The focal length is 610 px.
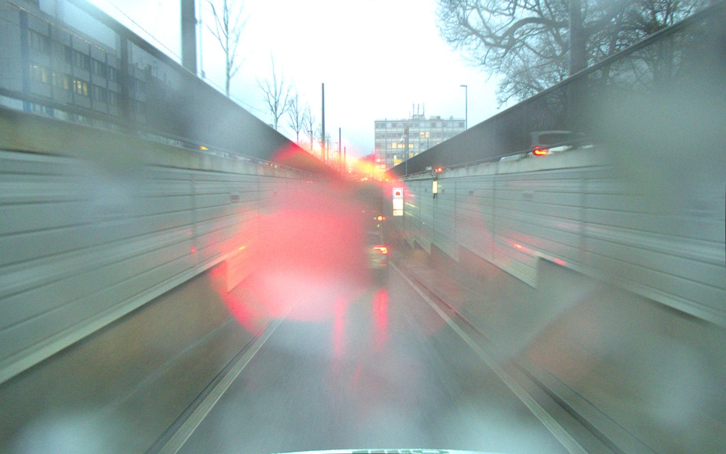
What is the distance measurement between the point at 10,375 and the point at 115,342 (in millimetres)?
1489

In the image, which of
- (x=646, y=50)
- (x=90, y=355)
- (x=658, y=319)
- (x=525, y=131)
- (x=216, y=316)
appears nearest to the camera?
(x=90, y=355)

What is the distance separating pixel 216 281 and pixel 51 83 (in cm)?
447

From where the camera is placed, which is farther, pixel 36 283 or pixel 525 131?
pixel 525 131

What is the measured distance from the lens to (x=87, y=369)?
172 inches

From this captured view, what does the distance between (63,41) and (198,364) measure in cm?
328

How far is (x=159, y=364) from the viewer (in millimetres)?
5965

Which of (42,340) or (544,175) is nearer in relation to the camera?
(42,340)

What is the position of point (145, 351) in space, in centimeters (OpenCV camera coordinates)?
(-203, 111, 555)

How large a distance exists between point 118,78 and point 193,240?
216 cm

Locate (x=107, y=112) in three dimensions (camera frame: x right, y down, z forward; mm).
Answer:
(-2270, -918, 5294)

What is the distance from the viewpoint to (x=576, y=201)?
806 cm

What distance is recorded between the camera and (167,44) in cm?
663

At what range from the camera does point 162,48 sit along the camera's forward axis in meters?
6.74

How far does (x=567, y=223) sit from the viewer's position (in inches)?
330

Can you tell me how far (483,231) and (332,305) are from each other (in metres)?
5.40

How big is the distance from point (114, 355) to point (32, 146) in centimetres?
190

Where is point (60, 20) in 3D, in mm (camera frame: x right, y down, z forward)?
(-2284, -1428, 4516)

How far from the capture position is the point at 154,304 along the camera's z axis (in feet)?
19.4

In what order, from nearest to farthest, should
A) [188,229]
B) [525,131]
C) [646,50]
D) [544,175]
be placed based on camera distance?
[646,50] → [188,229] → [544,175] → [525,131]

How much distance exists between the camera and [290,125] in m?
36.9

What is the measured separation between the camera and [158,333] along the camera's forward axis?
589 cm

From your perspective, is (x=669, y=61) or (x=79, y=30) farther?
(x=669, y=61)
